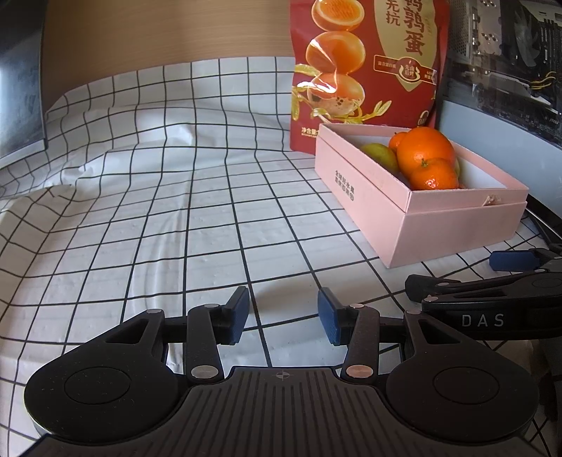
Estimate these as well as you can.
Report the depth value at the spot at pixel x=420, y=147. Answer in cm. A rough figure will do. 23 centimeters
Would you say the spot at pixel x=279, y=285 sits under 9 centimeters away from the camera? no
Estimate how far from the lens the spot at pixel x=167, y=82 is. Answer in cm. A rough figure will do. 36 centimeters
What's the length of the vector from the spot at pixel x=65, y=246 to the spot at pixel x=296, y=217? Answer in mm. 254 millimeters
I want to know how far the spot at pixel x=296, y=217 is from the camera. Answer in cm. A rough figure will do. 26 centimeters
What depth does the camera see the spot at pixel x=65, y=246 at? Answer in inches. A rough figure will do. 8 inches
